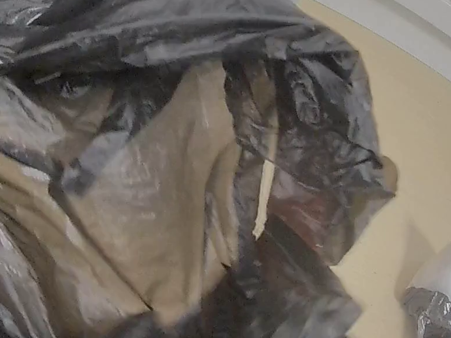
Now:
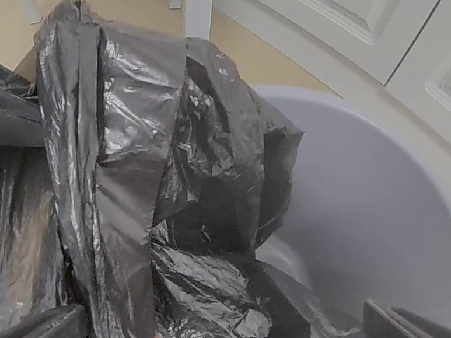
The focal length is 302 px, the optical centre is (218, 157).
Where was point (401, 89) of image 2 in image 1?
out of view
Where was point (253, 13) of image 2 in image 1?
out of view
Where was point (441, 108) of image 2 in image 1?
out of view
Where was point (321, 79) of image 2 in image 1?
out of view
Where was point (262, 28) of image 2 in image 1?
out of view
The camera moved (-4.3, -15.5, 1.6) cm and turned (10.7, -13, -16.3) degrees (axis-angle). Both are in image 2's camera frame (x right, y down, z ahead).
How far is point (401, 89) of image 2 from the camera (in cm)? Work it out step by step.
Same point in image 1: out of view, so can't triangulate
Depth ≈ 42.2 cm
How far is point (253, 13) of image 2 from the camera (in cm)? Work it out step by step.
Same point in image 1: out of view, so can't triangulate
Depth ≈ 57.2 cm
